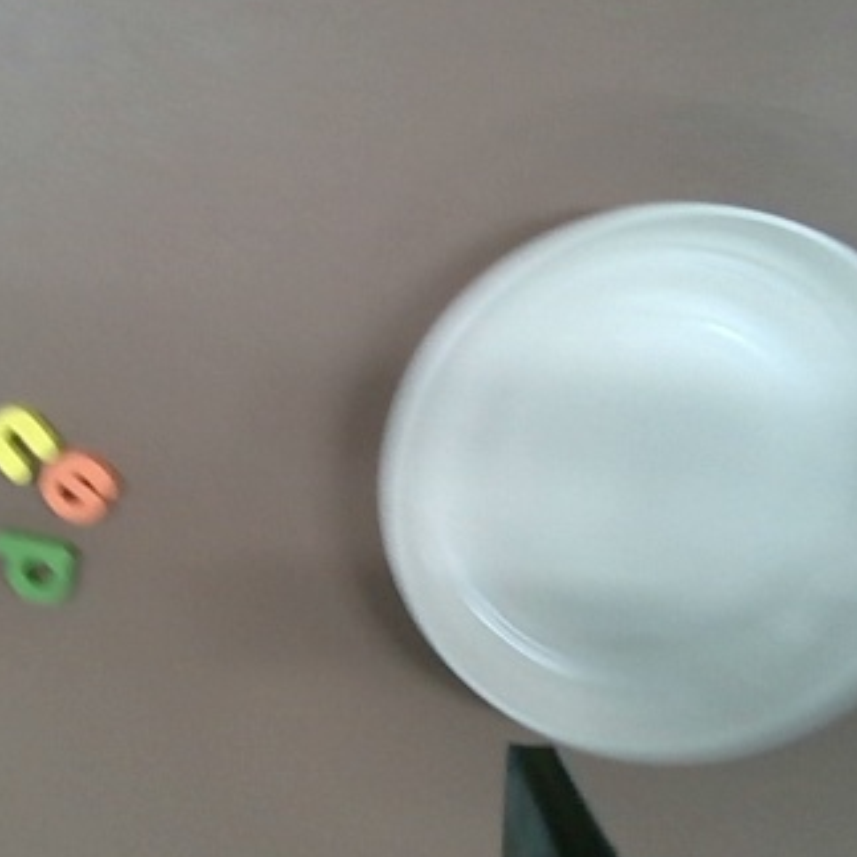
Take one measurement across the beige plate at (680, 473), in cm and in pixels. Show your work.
Physical size ≈ 20.3 cm
Edges: (679, 202), (679, 762)
Size in pixels = 762 − 202 = 560 px
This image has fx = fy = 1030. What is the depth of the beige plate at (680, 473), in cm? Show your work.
Depth = focal length × physical size ÷ size in pixels = 1030 × 20.3 ÷ 560 = 37.3 cm
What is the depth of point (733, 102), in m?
0.355
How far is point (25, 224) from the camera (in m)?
0.378
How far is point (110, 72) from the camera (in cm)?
36.6
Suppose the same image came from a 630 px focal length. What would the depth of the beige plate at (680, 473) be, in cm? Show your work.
Depth = focal length × physical size ÷ size in pixels = 630 × 20.3 ÷ 560 = 22.8 cm
